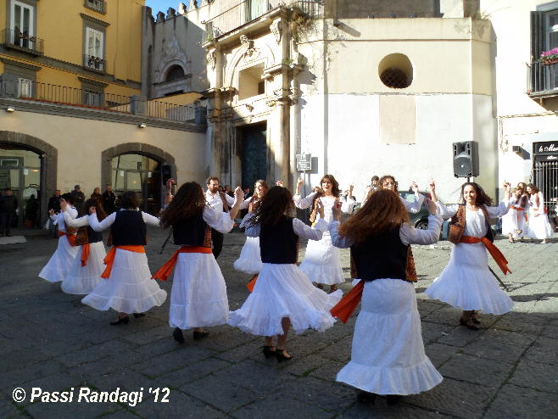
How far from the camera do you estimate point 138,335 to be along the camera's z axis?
5.05 meters

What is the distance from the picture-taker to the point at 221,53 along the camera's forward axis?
68.2 ft

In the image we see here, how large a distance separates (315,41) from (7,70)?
48.1ft

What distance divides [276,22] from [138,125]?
7.51 metres

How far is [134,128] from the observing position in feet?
65.1

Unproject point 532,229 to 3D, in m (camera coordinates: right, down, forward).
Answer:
(7.44, 0.59, 13.09)

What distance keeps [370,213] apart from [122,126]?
18150mm

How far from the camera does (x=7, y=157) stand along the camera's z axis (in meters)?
18.1

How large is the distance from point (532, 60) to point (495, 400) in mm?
16160

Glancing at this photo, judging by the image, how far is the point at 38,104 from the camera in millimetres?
16922

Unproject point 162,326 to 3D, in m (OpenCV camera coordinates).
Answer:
(-1.41, 1.41, 5.40)

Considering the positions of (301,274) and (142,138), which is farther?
(142,138)

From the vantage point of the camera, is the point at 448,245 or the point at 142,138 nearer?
the point at 448,245

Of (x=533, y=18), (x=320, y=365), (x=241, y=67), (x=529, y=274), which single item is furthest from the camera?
(x=241, y=67)

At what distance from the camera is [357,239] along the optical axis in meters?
3.33

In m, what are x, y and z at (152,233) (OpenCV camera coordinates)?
(-4.86, 0.93, 17.08)

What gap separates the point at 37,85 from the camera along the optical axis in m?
21.0

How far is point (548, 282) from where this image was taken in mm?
7398

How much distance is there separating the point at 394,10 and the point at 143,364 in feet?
59.3

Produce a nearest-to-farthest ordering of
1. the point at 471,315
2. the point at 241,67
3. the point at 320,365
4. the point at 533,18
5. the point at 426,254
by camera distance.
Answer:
the point at 320,365 → the point at 471,315 → the point at 426,254 → the point at 533,18 → the point at 241,67

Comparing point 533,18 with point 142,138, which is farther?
point 142,138

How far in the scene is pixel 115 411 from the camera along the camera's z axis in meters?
3.29

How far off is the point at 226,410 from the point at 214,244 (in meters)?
3.09
